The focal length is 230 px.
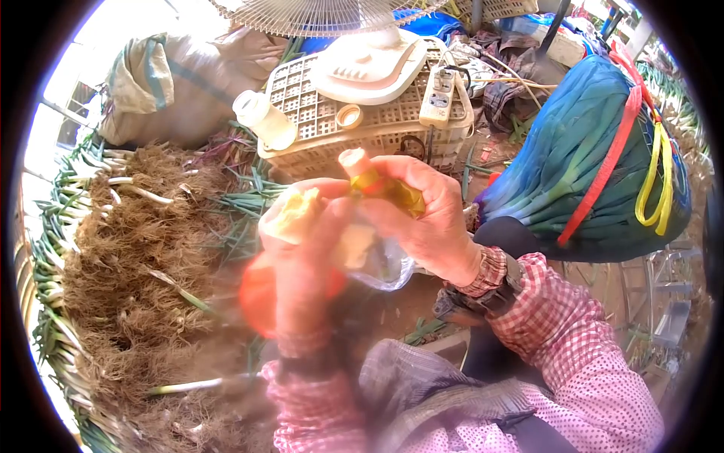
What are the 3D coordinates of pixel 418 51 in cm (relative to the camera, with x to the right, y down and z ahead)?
(11.7, -45.6, 41.3)

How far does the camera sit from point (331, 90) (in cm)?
44.7

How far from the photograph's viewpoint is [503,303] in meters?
0.198

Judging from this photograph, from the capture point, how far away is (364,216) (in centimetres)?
17.1

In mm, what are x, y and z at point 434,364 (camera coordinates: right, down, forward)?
(134, 256, 421)

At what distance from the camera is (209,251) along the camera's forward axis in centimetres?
72.5

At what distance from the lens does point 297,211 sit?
6.25 inches

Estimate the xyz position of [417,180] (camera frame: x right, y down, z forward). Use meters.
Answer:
(0.037, -0.047, 0.175)

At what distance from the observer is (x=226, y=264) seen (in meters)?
0.776

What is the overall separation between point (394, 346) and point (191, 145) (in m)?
1.112

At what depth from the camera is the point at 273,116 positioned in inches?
16.97

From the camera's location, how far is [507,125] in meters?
0.666

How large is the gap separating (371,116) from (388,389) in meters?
0.535

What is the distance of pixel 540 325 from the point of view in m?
0.192
